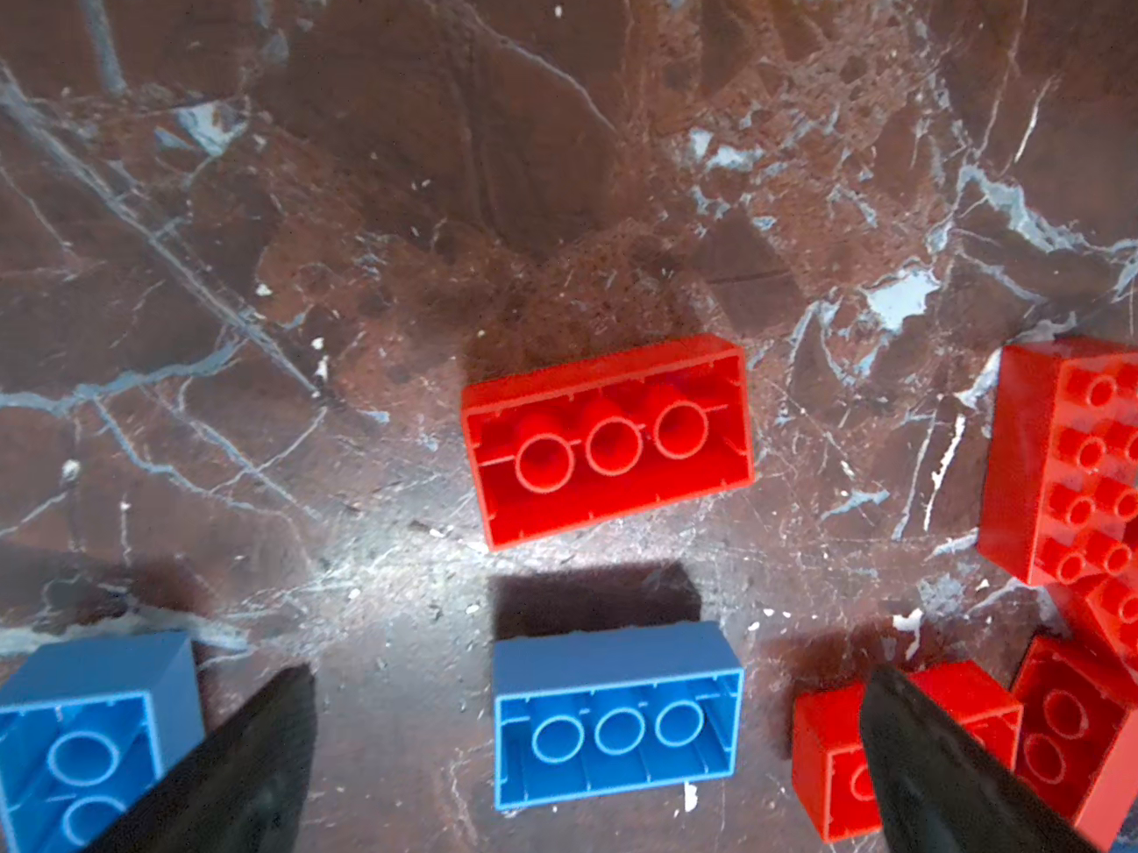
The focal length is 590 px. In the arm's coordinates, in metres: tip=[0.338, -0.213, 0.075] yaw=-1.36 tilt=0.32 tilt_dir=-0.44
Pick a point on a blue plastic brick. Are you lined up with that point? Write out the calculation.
Blue plastic brick: at (615, 707)
Where the gripper would land: (531, 516)
Offset right in the picture ≈ 0.019 m
Offset up in the picture ≈ -0.041 m
Picture right, in the arm's axes = (cos(yaw), sin(yaw)) = (cos(-1.36), sin(-1.36)) = (0.209, -0.978)
Picture up, in the arm's axes = (-sin(yaw), cos(yaw)) = (0.978, 0.209)
Move = offset right × picture right + offset up × picture up = 0.019 × (0.209, -0.978) + (-0.041) × (0.978, 0.209) = (-0.036, -0.027) m
New position = tip + move = (0.338, -0.213) + (-0.036, -0.027) = (0.302, -0.240) m
Length of the move = √((-0.036)² + (-0.027)²) = 0.045 m
Lined up (within 0.02 m)? 0.045 ≥ 0.02, so no
